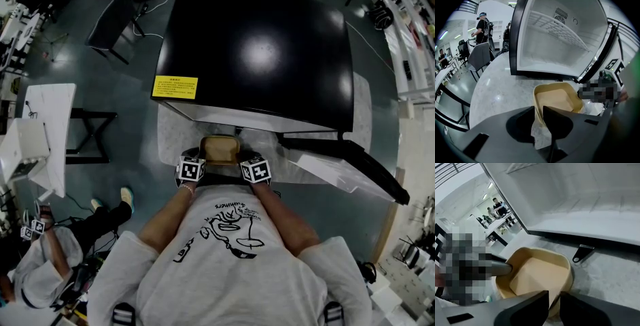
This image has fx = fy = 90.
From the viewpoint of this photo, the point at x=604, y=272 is 4.5 inches away.
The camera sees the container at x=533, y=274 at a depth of 7.5 inches.
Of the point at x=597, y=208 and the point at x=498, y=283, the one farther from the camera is the point at x=498, y=283.
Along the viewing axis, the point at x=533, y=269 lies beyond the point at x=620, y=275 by 4.1 inches.
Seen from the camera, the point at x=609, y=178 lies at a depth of 6.2 inches.
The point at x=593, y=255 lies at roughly 5.7 inches from the camera.
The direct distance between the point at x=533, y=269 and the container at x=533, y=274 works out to 0.5 inches.
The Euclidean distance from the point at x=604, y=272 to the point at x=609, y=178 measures 10.2 inches.
